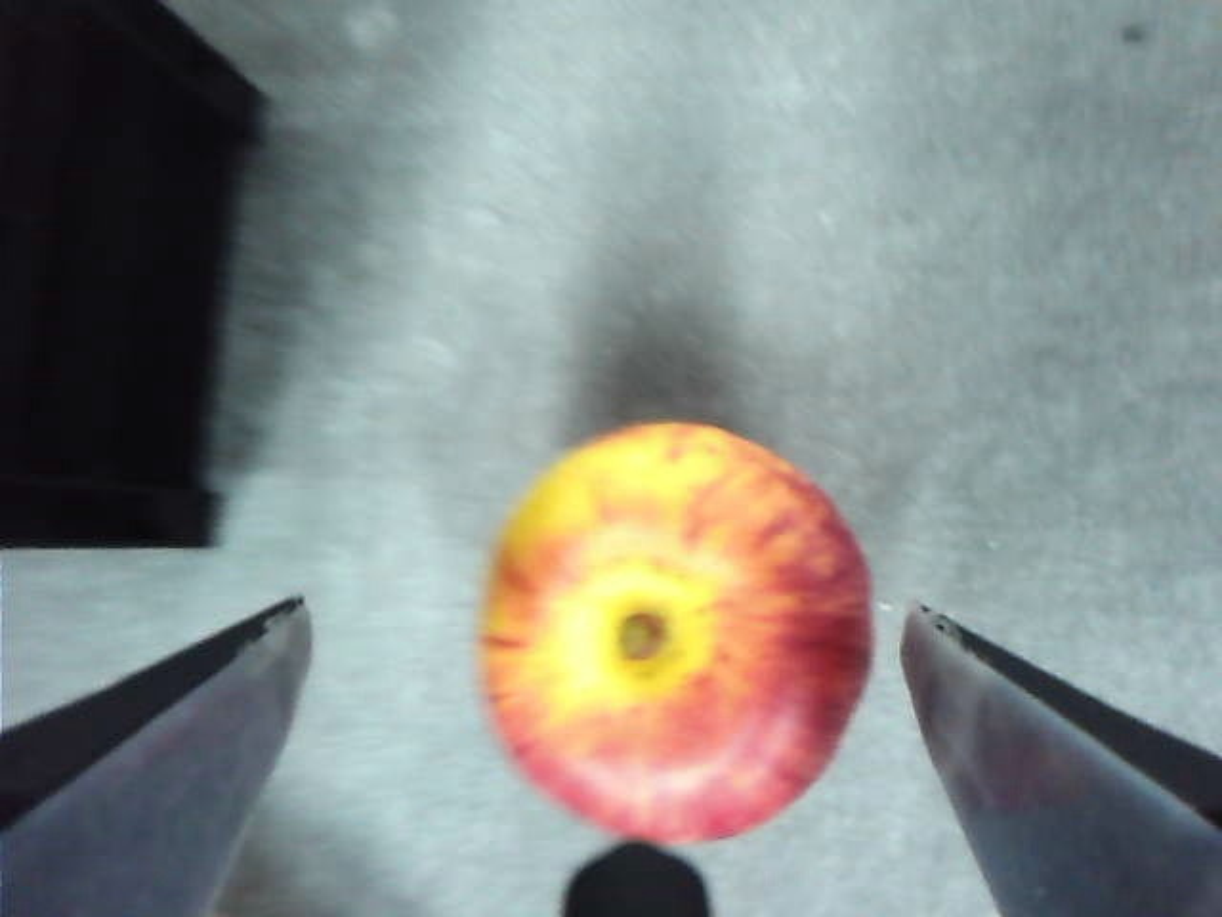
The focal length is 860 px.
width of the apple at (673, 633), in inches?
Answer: I'd say 2.6 inches.
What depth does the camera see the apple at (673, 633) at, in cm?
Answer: Looks like 13.9 centimeters.
